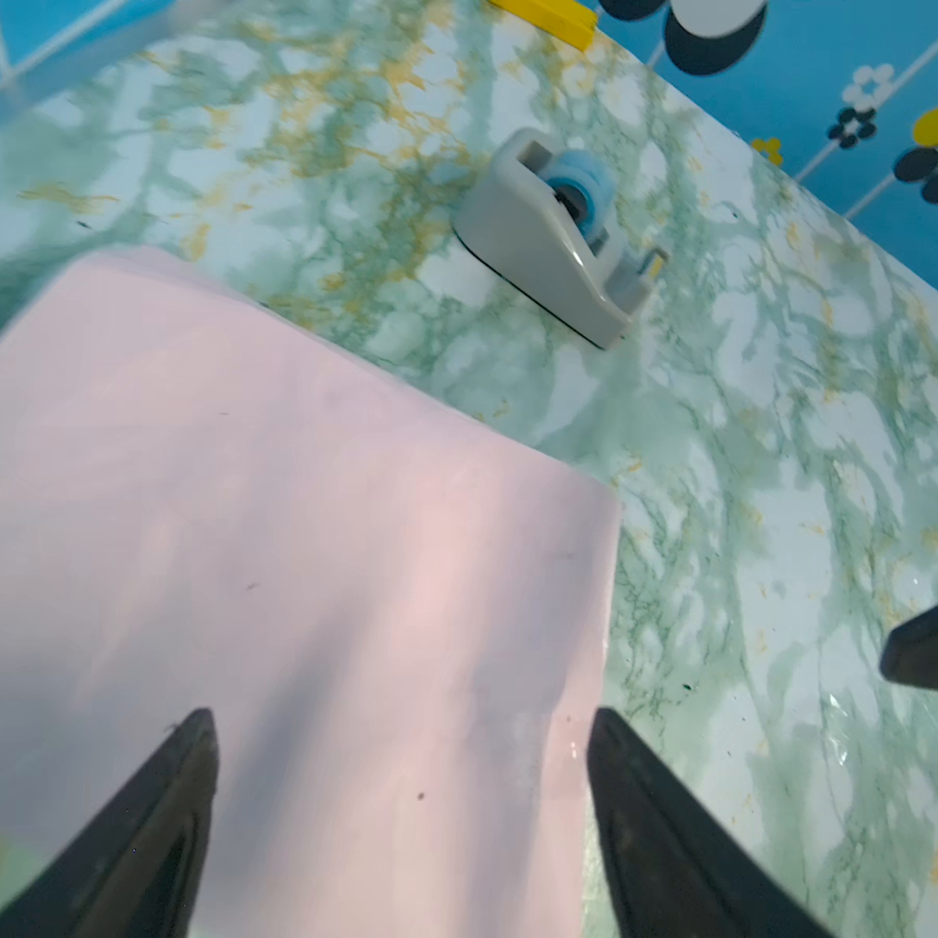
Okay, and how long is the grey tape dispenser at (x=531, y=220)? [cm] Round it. 11 centimetres
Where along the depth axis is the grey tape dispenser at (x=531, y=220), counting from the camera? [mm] 278 millimetres
